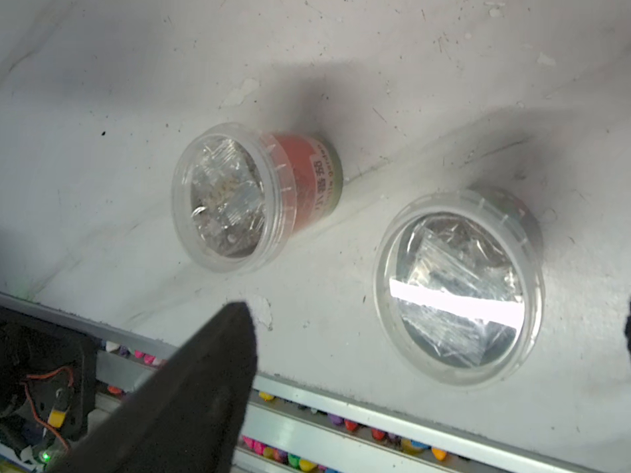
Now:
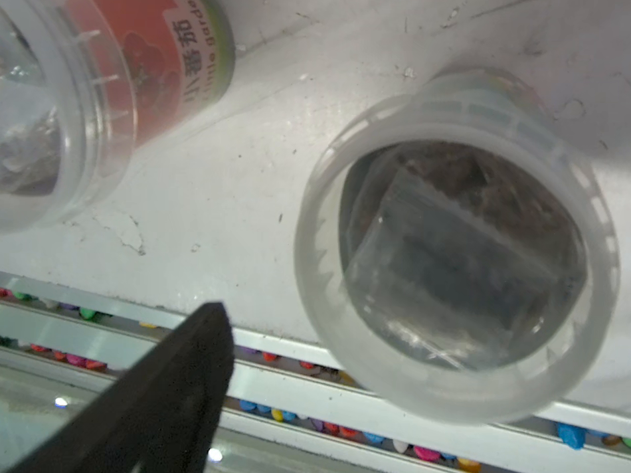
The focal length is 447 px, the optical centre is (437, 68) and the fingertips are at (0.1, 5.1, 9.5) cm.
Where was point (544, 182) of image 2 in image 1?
[496, 237]
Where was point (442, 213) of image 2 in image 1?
[448, 258]
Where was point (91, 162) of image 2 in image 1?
[273, 235]
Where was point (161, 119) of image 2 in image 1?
[302, 219]
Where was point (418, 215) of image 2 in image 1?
[437, 258]
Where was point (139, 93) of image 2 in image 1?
[297, 199]
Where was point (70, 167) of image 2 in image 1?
[264, 237]
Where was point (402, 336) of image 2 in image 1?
[431, 341]
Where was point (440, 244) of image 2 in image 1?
[448, 277]
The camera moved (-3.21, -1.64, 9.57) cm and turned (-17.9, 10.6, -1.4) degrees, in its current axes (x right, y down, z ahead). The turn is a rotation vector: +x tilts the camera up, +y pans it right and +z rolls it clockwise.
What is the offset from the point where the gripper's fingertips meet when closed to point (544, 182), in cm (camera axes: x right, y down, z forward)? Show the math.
Match in image 1: (496, 237)
Lens distortion: small
Corrected for the turn = (496, 237) rotated by (17.9, -10.6, 1.4) degrees = (409, 89)
Parallax in x = 409 - 544 = -135 px
Pixels from centre = 409 - 437 = -28 px
Depth = (focal length * move right - pixels from centre * move ahead) / parallax = (447 * (-3.21) - (-28) * 9.57) / (-135) = (-1434.87 - (-267.96)) / (-135) = -1166.91 / (-135) = 8.6 cm
Right of the camera: about 2.1 cm
Down from the camera: about 2.0 cm
From the fingertips = (right, down, depth) - fingertips = (2.1, 2.0, 8.6) - (0.1, 5.1, 9.5) = (2.0, -3.1, -0.9) cm
Between the fingers? no
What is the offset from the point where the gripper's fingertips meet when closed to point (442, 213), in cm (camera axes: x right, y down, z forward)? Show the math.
Match in image 1: (448, 258)
Lens distortion: small, but non-square pixels can throw off triangulation
Depth by eye: about 9.5 cm
Right of the camera: about 0.1 cm
Down from the camera: about 2.9 cm
From the fingertips = (right, down, depth) - fingertips = (0.1, 2.9, 9.5) - (0.1, 5.1, 9.5) = (0.0, -2.2, 0.0) cm
Between the fingers? no
